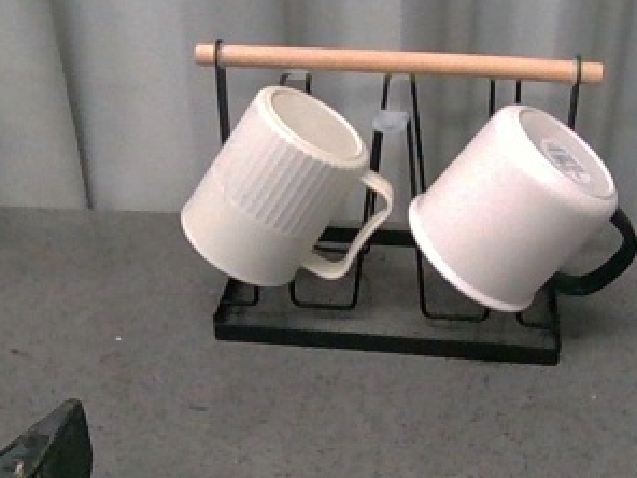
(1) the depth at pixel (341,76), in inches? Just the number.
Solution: 22
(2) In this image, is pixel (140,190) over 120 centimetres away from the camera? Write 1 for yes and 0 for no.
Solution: 0
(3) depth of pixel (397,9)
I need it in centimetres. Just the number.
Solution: 61
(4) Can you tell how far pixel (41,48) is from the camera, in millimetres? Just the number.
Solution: 653
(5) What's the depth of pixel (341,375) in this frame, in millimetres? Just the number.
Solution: 534
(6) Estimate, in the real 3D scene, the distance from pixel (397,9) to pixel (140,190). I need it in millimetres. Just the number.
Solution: 263
